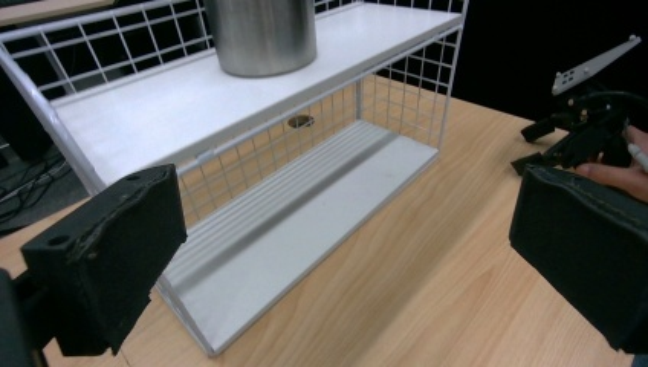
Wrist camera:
estimated depth of the spot at (106, 138): 21.1 cm.
the spot at (341, 194) camera depth: 42.4 cm.
est. distance the spot at (300, 66) to the spot at (106, 138): 15.0 cm.
the spot at (300, 66) range from camera: 27.0 cm.
the spot at (554, 314) range from camera: 30.3 cm.
spatial distance the spot at (361, 347) to the spot at (390, 45): 27.3 cm.
viewer distance to the spot at (193, 314): 31.0 cm.
